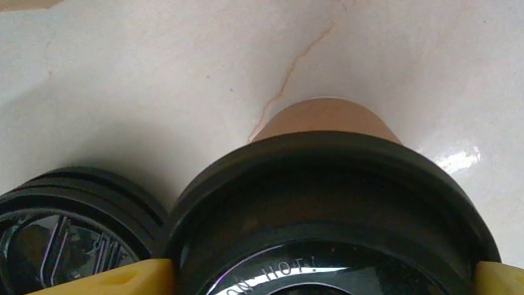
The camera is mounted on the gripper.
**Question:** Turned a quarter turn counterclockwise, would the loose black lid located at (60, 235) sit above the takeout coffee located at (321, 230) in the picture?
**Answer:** No.

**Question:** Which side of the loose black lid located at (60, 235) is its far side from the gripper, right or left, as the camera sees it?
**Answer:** Left.

